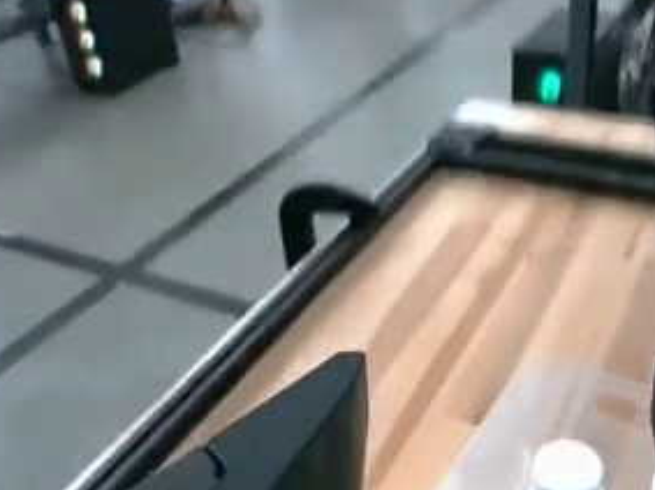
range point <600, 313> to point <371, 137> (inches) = 96
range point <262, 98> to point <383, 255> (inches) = 112
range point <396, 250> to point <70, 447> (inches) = 54
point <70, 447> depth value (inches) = 71
